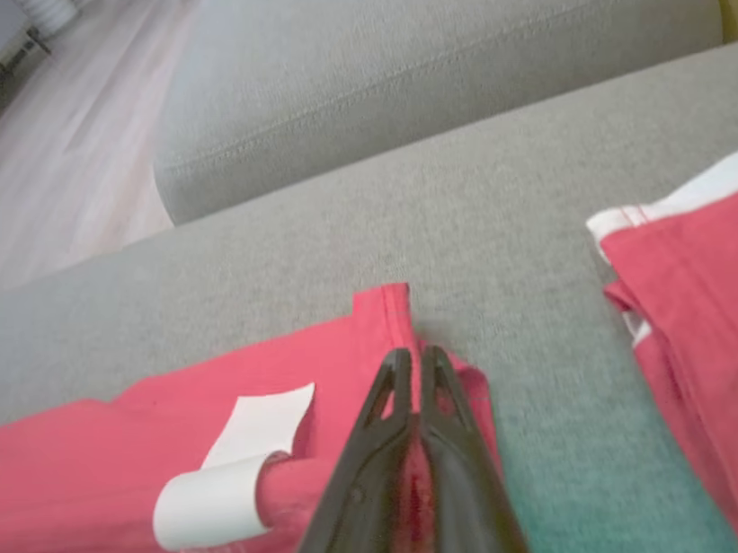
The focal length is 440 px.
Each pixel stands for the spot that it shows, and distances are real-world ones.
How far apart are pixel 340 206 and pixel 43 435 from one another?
0.566 feet

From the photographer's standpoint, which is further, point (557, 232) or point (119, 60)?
point (119, 60)

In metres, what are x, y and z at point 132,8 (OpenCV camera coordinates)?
(-1.148, -1.305, 2.374)

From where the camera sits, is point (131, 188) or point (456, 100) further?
point (131, 188)

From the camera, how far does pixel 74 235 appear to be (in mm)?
1217

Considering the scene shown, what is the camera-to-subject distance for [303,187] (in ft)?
0.992

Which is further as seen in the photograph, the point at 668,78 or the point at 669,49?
the point at 669,49

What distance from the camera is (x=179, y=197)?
0.462m

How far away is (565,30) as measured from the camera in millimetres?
350

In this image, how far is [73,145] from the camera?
1.593 metres

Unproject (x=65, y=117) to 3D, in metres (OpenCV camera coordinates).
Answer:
(-1.131, -0.591, 1.802)

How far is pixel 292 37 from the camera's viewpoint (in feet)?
1.447

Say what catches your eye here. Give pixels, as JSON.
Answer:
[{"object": "curled white label", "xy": [208, 504]}]

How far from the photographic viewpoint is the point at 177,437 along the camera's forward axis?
158 mm

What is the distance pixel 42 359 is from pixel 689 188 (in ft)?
1.090

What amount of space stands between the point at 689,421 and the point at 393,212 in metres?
0.161

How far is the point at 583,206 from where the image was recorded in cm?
17.9

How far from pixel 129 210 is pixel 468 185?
1.151 m
